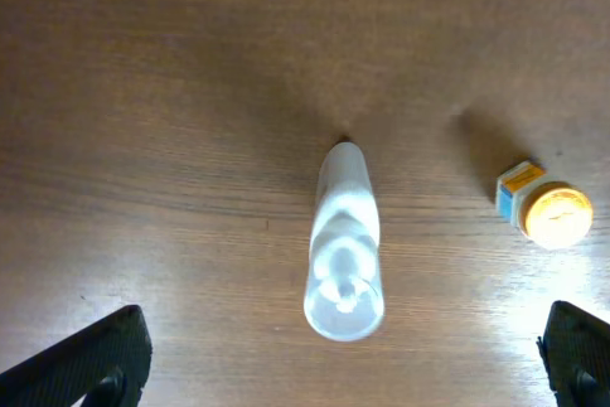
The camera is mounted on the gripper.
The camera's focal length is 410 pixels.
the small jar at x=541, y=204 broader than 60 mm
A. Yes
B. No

B

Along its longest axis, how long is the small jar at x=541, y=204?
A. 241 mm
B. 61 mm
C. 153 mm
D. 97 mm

B

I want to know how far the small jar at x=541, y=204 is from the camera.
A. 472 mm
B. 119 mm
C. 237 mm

C

